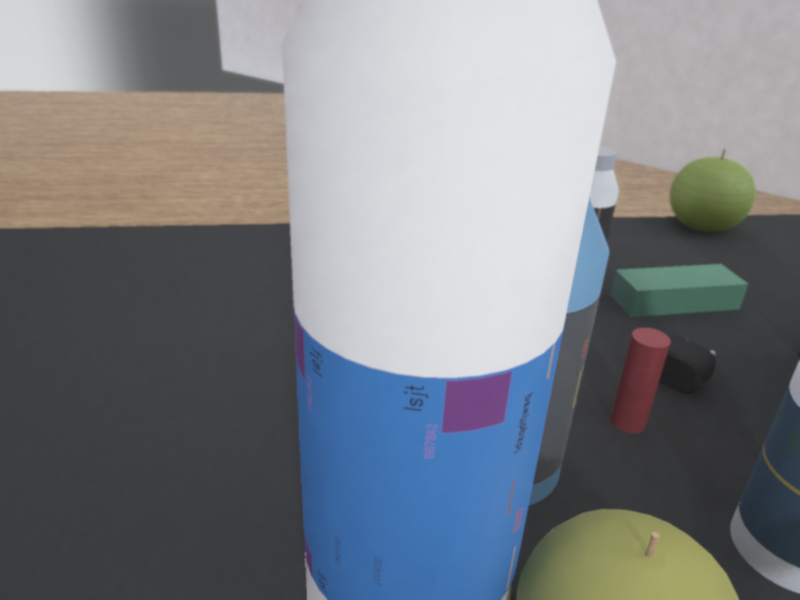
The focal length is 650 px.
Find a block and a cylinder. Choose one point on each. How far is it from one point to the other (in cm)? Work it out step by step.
Block: at (677, 290), depth ≈ 51.1 cm
Cylinder: at (639, 379), depth ≈ 37.5 cm
Difference in the image plane ≈ 9.7 cm
Depth difference = 51.1 - 37.5 = 13.6 cm
Straight-line distance = √(difference in the image plane² + depth difference²) = √(9.7² + 13.6²) = 16.7 cm
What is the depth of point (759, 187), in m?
3.126
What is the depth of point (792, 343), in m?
0.491
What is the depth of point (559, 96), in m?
0.145
